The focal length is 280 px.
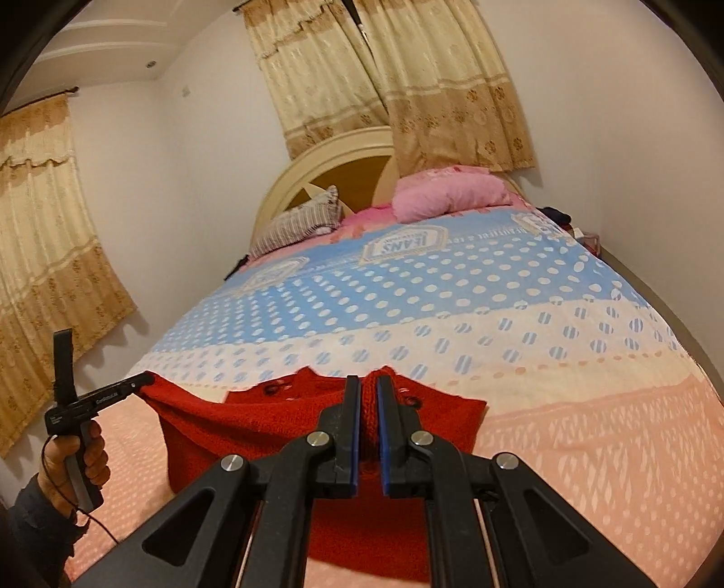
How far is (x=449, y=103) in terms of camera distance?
120.8 cm

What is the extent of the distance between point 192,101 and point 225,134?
55.4 centimetres

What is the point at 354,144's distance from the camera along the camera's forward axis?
1481 millimetres

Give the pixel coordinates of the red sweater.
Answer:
[254, 425]

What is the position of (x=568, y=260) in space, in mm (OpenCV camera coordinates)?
(488, -122, 528)

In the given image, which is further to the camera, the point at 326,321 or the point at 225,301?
the point at 225,301

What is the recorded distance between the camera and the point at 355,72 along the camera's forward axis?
1233 mm

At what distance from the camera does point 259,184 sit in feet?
5.90

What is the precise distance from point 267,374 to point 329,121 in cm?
163.7

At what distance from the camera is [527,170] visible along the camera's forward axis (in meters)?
1.34

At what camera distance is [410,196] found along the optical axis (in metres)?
1.19

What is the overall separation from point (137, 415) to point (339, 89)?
6.252 feet

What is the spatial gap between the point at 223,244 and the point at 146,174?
96.9 centimetres

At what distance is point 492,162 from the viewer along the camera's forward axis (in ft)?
4.32

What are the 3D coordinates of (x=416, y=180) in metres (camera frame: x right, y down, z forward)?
(0.284, -0.715, 1.383)

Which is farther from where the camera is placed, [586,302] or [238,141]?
[238,141]

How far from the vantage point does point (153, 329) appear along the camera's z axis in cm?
159.9

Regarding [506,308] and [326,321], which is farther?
[326,321]
